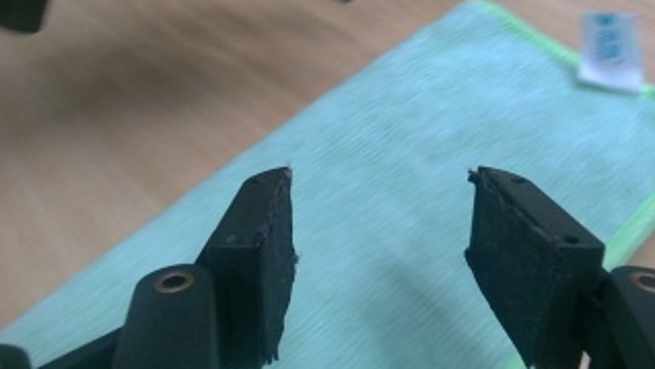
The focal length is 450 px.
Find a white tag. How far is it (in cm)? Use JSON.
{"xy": [612, 52], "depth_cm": 20.0}
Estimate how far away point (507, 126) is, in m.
0.18
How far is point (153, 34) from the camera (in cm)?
24.8
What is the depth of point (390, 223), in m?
0.16
